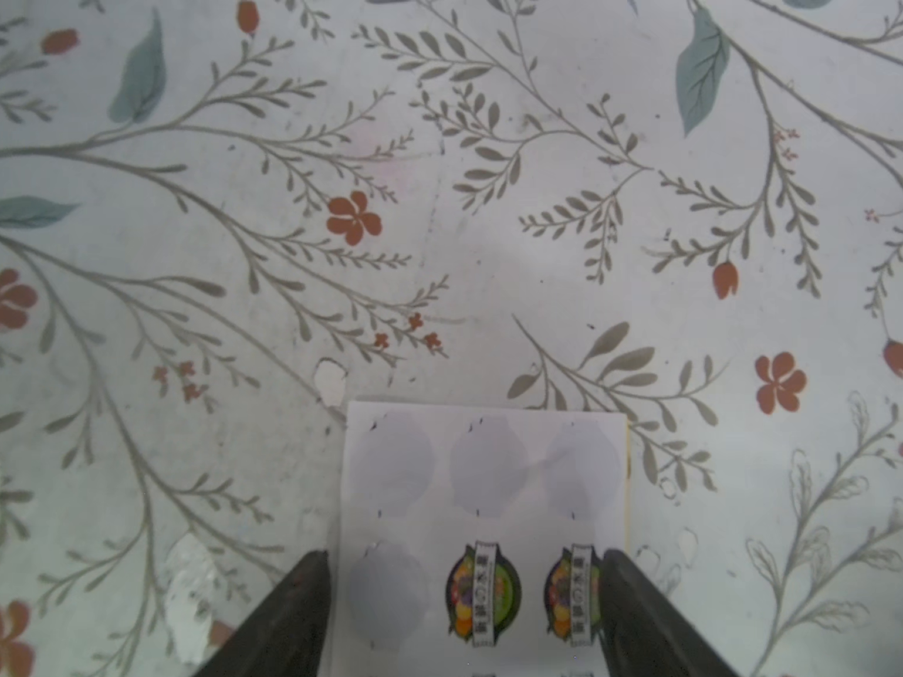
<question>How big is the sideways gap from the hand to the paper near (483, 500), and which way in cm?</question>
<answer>right 0.2</answer>
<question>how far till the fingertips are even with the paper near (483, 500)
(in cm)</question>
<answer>0.8</answer>
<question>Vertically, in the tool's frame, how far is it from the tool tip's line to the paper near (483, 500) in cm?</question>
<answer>up 1.3</answer>
